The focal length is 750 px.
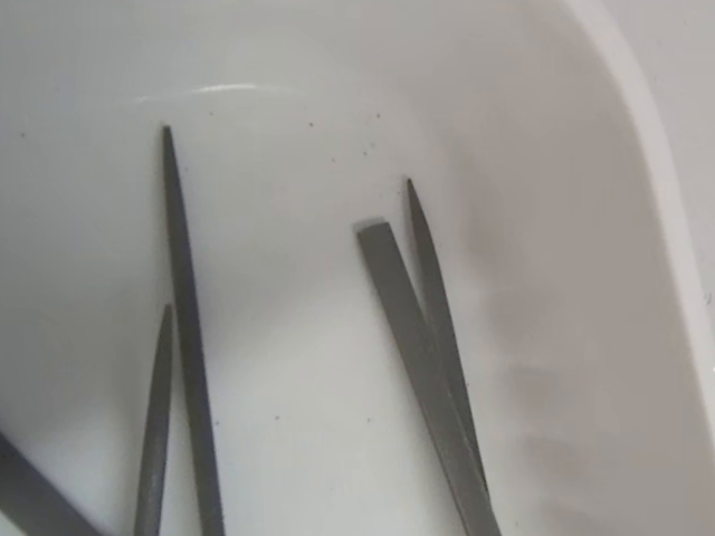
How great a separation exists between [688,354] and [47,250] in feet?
0.391

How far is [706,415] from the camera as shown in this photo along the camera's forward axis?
0.414ft

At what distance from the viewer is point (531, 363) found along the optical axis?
0.167m

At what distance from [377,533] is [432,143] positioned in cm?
8.4

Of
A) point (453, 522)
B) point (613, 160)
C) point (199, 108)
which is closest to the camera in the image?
point (613, 160)

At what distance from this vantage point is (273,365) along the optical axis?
0.167m

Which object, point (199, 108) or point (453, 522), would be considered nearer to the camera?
point (199, 108)

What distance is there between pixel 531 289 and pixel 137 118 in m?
0.086

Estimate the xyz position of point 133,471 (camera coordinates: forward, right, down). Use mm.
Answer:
(160, -42, 37)

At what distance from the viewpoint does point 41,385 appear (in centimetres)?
15.4

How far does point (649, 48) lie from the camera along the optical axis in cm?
19.8

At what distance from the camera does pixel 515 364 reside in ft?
0.563

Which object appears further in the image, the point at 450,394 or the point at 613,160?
the point at 450,394

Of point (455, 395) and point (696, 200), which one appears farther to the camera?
point (696, 200)

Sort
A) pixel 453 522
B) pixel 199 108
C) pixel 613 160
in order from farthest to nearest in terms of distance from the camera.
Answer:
pixel 453 522 > pixel 199 108 > pixel 613 160

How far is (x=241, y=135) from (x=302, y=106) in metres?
0.014

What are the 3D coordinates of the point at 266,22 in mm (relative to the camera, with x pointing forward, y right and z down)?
(150, -16, -45)

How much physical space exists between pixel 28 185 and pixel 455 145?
3.28 inches

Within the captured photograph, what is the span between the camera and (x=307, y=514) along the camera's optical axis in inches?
6.75

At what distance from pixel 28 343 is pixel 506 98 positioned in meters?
0.100

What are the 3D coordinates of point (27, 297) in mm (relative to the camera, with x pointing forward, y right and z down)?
(153, -58, 5)

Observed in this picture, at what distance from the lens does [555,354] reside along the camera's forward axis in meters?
0.158

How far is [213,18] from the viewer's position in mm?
146
